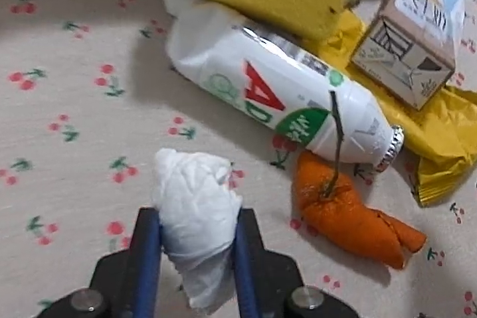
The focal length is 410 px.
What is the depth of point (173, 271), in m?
0.155
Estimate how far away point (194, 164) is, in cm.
12.1
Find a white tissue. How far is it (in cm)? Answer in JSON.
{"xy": [198, 208], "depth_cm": 11.0}
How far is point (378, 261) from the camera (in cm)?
16.8
